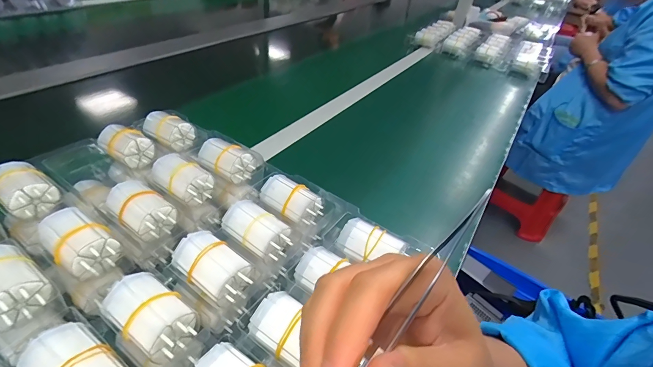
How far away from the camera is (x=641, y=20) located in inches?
43.34

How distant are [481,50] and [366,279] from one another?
1.033 meters

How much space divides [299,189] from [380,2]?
2.612 meters

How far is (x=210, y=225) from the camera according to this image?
0.355m

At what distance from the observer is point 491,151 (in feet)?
1.912

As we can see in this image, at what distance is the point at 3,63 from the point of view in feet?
2.861

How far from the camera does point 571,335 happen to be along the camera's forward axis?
253 millimetres

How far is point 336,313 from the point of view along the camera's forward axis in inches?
5.32

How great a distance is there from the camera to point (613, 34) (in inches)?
45.00

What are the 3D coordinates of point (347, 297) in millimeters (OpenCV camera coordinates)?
(9, 47, 137)

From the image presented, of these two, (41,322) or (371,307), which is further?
(41,322)

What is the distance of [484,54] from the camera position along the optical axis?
3.174ft

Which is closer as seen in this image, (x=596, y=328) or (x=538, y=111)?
(x=596, y=328)

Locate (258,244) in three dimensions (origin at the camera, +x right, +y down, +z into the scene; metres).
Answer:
(-0.059, 0.052, 0.289)

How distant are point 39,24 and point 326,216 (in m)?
1.054

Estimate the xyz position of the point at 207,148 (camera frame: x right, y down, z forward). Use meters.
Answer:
(-0.134, -0.039, 0.376)

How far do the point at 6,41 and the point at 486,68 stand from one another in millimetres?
1285

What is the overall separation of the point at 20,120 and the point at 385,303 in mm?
1578

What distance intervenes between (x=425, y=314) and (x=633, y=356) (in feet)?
0.547

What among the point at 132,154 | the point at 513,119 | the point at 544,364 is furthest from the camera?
the point at 513,119

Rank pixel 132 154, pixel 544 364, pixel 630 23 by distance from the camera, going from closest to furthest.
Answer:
1. pixel 544 364
2. pixel 132 154
3. pixel 630 23

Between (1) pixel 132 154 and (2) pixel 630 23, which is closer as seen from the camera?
(1) pixel 132 154

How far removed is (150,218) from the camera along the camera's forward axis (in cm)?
29.1
